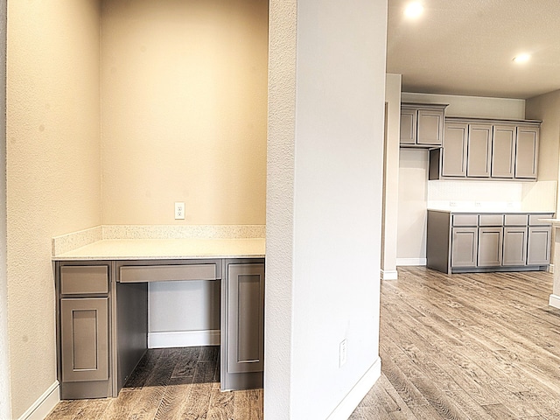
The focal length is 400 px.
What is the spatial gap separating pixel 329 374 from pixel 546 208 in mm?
5824

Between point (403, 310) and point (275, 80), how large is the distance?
120 inches

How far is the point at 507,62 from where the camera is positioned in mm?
4812

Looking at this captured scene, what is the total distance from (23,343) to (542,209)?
6863 mm

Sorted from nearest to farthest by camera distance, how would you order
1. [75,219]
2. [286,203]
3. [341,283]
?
[286,203] → [341,283] → [75,219]

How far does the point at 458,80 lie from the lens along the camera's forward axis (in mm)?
5562

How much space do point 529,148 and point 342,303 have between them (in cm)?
572

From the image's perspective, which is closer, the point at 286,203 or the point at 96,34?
the point at 286,203

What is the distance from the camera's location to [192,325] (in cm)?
294

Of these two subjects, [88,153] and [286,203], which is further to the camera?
[88,153]

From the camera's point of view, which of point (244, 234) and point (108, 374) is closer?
point (108, 374)

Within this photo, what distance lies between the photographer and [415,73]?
17.3ft

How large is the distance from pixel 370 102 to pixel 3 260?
189cm

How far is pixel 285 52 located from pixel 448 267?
16.7 feet

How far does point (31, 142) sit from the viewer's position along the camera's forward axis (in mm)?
1874

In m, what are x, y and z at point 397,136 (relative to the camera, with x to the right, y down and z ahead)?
(1.56, -0.97, 5.37)

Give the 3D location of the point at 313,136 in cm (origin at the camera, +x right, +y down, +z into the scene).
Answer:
(14, -30, 166)

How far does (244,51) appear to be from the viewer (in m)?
2.82

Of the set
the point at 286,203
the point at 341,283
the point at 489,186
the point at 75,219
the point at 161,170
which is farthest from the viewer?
the point at 489,186

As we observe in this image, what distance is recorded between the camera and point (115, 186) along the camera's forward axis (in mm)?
2744

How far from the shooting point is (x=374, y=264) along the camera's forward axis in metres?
2.34

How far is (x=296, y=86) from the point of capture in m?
1.53

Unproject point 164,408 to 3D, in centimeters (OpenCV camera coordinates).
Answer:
(-60, 104, 212)
